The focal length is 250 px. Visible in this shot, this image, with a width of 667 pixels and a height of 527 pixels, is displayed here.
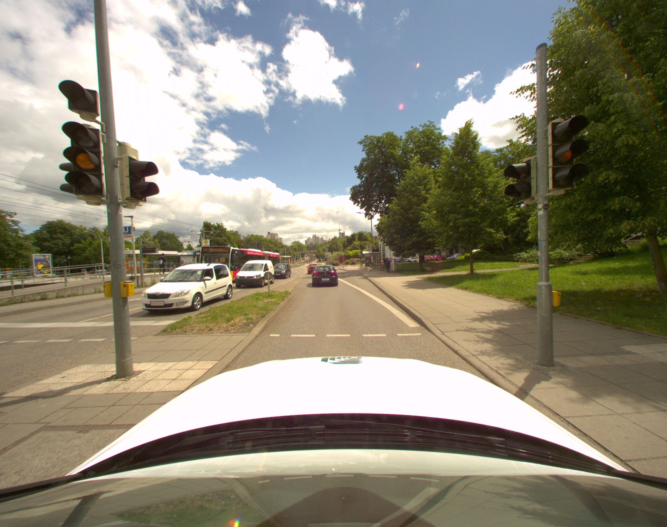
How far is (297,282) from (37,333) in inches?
586

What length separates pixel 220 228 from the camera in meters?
69.4

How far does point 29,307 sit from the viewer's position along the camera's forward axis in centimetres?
906

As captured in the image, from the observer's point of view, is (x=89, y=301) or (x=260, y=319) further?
(x=89, y=301)

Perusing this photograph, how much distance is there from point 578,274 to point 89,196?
46.4 ft

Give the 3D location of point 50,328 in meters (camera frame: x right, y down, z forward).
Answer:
(-7.42, 1.69, 6.43)

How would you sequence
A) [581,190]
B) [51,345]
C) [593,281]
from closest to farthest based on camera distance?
[51,345] < [581,190] < [593,281]

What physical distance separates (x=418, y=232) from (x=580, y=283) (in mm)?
15288

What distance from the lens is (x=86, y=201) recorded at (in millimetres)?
3290

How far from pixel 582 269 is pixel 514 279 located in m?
3.18

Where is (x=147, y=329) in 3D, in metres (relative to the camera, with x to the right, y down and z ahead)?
(-4.72, 1.64, 6.17)

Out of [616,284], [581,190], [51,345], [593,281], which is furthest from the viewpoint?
[593,281]

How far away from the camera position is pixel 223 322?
593 centimetres

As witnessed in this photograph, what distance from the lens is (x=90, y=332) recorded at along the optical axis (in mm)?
6026

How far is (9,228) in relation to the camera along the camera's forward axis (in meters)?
25.1

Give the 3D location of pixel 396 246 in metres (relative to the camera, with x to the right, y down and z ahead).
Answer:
(5.46, -1.40, 23.33)

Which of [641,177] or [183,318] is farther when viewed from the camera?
[183,318]

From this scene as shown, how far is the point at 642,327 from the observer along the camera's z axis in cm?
436

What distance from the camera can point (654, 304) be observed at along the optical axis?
5.30 m

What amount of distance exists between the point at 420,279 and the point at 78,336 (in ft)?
50.2

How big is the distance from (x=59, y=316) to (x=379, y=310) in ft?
33.2

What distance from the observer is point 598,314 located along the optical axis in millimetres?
5306

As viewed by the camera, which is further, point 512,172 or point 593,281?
point 593,281
